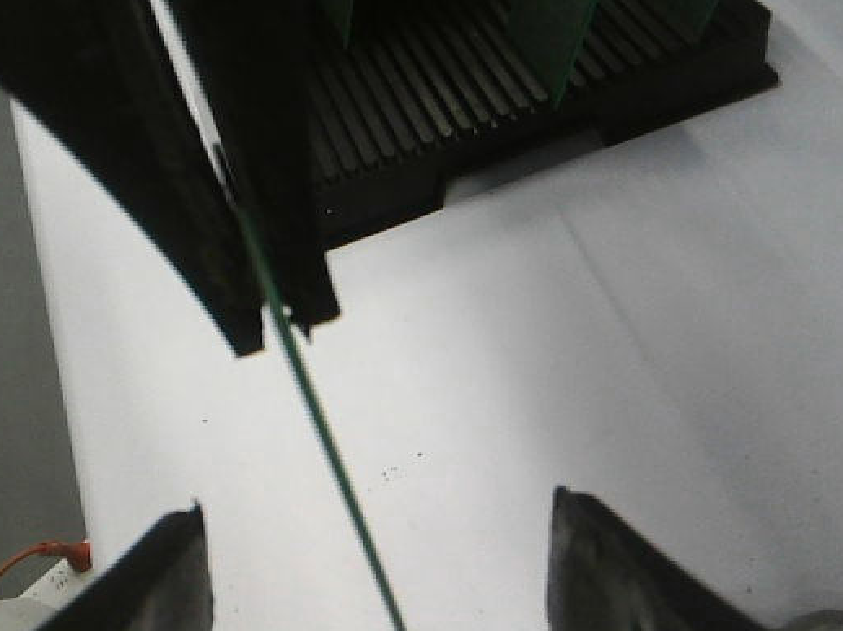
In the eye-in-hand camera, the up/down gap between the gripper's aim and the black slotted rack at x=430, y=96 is 0.046 m up.
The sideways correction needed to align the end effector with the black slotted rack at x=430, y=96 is 0.027 m to the right.
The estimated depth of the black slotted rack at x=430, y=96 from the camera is 0.380 m.
